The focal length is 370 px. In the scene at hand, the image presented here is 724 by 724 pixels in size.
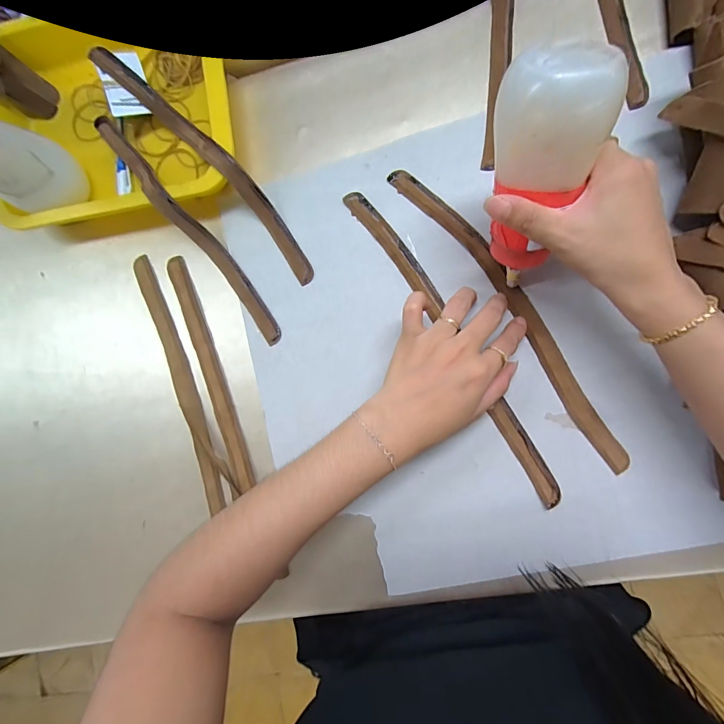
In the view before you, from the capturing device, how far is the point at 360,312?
35.1 centimetres

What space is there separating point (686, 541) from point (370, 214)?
382 mm

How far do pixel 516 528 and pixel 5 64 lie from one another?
656 millimetres

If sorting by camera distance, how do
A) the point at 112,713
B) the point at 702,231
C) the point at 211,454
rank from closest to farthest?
the point at 112,713 < the point at 702,231 < the point at 211,454

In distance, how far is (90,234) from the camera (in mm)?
408

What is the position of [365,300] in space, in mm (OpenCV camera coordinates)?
(4, -57, 351)

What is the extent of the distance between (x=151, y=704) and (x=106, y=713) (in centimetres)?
2.6

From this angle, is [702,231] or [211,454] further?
[211,454]

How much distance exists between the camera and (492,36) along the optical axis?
0.341 m

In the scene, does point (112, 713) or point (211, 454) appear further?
point (211, 454)

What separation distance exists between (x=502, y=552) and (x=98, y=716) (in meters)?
0.292

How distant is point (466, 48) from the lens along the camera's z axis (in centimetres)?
34.5

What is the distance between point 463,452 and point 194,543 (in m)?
0.227

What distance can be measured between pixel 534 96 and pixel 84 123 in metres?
0.448

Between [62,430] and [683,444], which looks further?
[62,430]

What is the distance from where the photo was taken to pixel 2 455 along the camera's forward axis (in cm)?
40.4

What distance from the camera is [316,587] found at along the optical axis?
351 mm

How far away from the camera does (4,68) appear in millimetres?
371

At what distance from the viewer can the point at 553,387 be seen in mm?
319

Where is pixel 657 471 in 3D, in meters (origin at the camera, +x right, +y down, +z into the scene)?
(0.243, 0.090, 0.306)

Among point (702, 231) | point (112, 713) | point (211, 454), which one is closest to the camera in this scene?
point (112, 713)

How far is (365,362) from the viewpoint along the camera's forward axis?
0.347 metres

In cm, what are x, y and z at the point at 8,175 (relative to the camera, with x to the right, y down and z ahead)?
(-29.9, -15.7, 31.5)
